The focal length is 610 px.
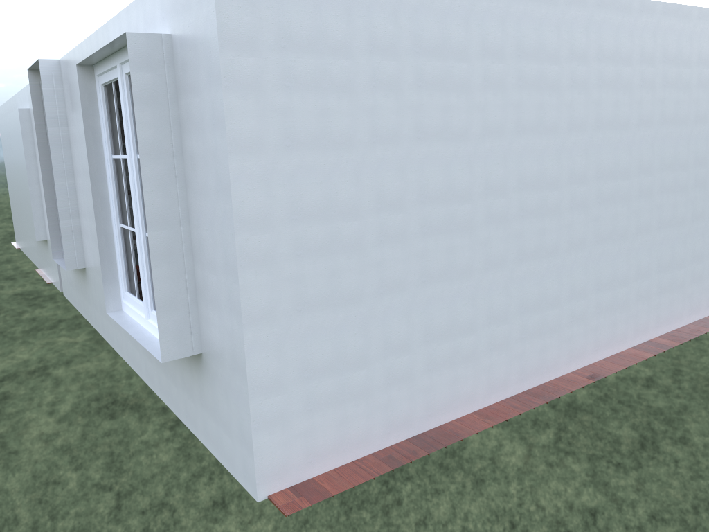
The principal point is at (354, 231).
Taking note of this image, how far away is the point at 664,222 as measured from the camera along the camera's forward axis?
18.4 ft

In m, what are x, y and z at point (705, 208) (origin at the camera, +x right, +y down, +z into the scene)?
(3.45, -0.22, 6.01)

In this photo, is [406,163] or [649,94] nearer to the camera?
[406,163]

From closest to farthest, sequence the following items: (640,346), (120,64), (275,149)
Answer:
(275,149) < (120,64) < (640,346)

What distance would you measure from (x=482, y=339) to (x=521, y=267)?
2.03ft

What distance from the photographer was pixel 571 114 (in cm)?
471

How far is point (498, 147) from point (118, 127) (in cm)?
280

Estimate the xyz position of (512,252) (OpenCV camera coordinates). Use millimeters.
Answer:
(1153, 152, 4489)

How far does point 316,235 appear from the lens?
3.53 m

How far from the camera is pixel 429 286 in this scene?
4067 mm

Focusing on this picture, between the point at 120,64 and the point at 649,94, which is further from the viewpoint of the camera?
the point at 649,94

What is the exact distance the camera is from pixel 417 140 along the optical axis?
3.89 meters

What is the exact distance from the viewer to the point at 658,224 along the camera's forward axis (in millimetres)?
5558

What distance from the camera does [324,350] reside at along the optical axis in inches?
143

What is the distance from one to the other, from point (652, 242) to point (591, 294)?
947 millimetres

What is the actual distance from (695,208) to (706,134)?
723 millimetres

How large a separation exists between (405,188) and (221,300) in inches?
51.9

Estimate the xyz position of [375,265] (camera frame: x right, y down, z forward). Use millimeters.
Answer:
(131, 210, 3797)

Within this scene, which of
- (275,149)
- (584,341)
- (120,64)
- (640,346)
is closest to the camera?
(275,149)

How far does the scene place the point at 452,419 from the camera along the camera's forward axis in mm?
4312

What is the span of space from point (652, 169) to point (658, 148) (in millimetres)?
195

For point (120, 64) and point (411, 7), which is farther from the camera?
point (120, 64)

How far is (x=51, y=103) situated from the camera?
6654 millimetres
